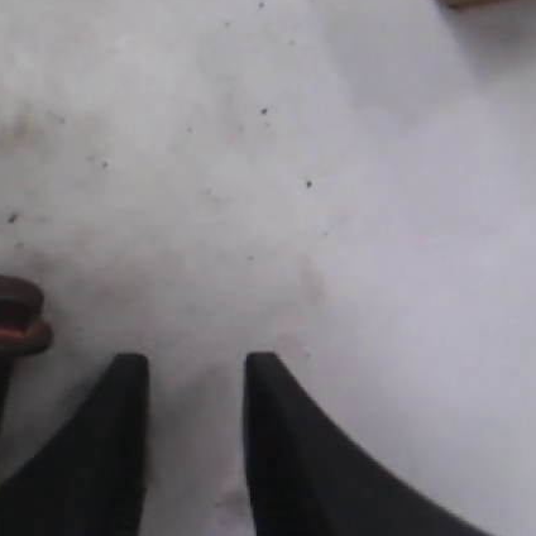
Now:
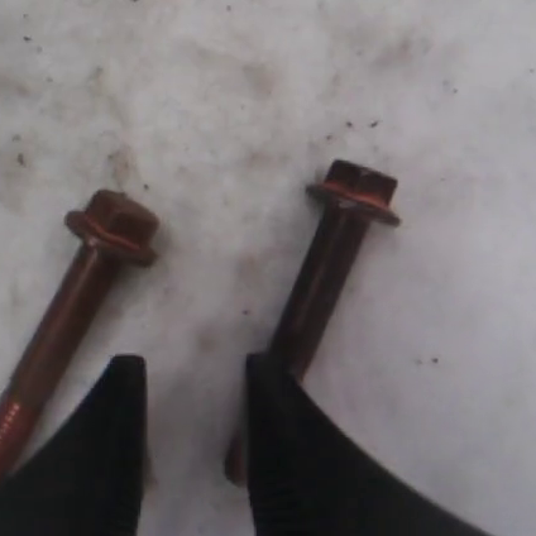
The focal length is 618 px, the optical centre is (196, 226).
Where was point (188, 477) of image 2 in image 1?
out of view
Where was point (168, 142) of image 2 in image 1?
out of view
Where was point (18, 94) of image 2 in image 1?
out of view
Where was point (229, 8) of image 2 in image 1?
out of view
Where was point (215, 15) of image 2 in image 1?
out of view
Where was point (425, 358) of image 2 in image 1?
hidden
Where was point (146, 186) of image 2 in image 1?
out of view
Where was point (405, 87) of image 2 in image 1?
[41, 167]
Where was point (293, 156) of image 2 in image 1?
out of view
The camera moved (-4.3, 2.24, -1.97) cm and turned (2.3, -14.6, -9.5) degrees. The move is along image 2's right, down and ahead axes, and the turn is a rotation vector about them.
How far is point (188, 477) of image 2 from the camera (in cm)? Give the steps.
Same point in image 1: out of view, so can't triangulate
Depth by eye ≈ 14.2 cm
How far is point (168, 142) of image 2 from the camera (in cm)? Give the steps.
Same point in image 1: out of view, so can't triangulate
Depth by eye ≈ 13.5 cm
